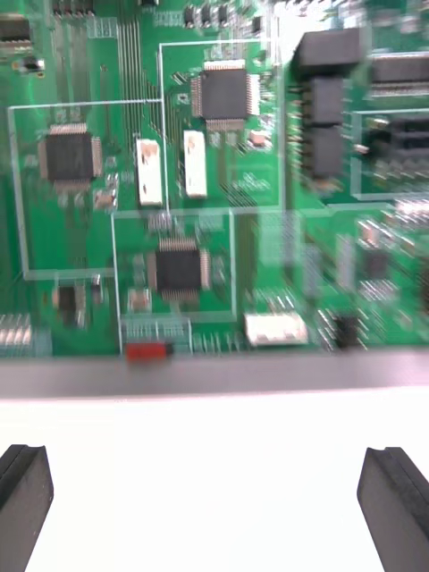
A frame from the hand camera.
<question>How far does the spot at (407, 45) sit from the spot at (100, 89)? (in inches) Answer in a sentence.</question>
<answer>distance from the spot at (100, 89) to the spot at (407, 45) is roughly 2.5 in</answer>
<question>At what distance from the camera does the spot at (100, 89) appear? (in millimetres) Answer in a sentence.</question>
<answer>The camera is separated from the spot at (100, 89) by 74 mm.</answer>
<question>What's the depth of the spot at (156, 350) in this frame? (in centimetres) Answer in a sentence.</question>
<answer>From the lens, the spot at (156, 350) is about 7.6 cm away.</answer>
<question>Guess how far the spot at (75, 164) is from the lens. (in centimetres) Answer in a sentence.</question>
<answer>The z-distance from the camera to the spot at (75, 164) is 7.5 cm.</answer>
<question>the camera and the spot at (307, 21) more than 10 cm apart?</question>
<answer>no</answer>
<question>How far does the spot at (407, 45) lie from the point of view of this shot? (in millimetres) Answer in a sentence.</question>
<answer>The depth of the spot at (407, 45) is 70 mm.</answer>
